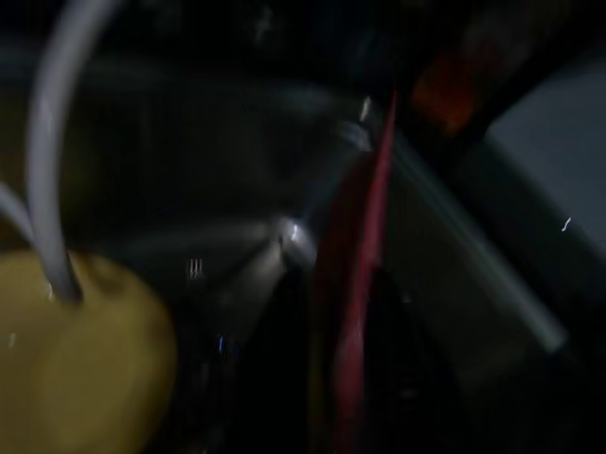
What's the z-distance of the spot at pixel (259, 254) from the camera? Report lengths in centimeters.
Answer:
51.8 centimeters
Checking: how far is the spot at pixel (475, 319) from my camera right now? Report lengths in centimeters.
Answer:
40.4 centimeters
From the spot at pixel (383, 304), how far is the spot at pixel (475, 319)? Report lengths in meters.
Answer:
0.370 meters
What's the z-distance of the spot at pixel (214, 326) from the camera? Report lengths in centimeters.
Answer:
42.2 centimeters
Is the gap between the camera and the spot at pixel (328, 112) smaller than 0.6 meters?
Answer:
yes
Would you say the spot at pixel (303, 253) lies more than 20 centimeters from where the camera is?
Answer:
yes
